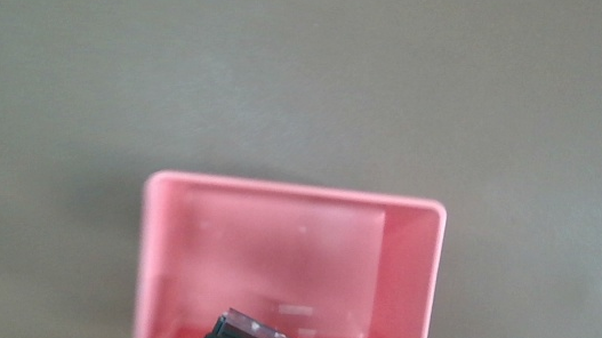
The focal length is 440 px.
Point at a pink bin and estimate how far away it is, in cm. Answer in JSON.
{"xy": [331, 266], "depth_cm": 28.4}
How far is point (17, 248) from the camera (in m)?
0.27
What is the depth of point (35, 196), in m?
0.27
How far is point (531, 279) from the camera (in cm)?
29.3
